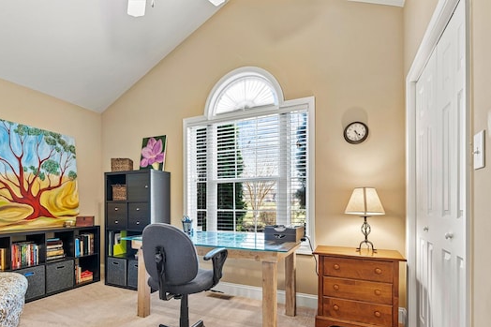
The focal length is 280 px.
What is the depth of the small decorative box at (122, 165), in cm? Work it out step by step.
Opposite edges: (110, 164), (133, 164)
Real size ≈ 31.9 cm
Apparent size = 133 − 110 = 23 px
Distance = focal length × real size / apparent size = 280 × 31.9 / 23 = 388.3 cm
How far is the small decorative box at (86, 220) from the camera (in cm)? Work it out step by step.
Opposite edges: (75, 221), (95, 221)
Real size ≈ 27.0 cm
Apparent size = 95 − 75 = 20 px
Distance = focal length × real size / apparent size = 280 × 27.0 / 20 = 378.0 cm
